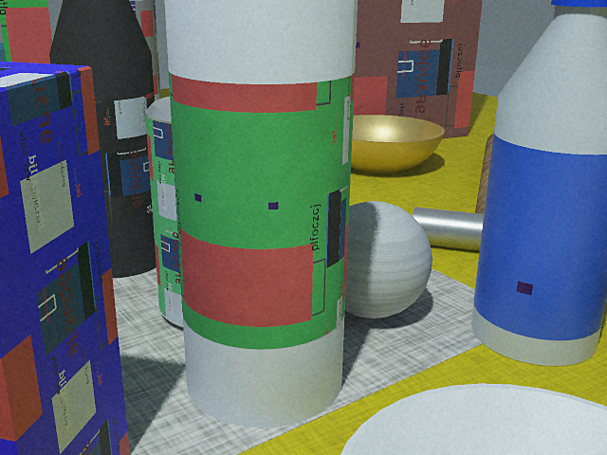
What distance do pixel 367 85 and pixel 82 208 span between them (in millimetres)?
550

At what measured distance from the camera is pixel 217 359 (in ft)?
0.945

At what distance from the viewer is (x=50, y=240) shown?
0.207 m

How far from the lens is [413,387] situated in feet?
1.070

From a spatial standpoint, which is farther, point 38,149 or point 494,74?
point 494,74

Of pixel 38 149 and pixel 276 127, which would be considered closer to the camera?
pixel 38 149

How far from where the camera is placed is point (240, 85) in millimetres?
241

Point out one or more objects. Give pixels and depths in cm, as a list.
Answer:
- bowl (392,153): 62.1 cm

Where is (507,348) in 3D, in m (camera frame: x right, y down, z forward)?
(0.107, 0.063, 0.350)

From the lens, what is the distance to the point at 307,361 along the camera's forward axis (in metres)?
0.290

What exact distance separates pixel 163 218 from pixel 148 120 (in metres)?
0.051

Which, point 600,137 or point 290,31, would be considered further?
point 600,137

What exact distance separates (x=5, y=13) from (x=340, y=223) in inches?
17.34

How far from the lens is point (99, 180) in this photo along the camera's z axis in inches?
9.11

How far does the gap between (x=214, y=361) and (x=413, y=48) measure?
21.35 inches

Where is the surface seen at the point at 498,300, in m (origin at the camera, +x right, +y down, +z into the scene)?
(0.101, 0.038, 0.347)

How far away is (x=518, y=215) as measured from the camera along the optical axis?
32.7cm

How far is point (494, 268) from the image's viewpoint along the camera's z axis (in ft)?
1.135
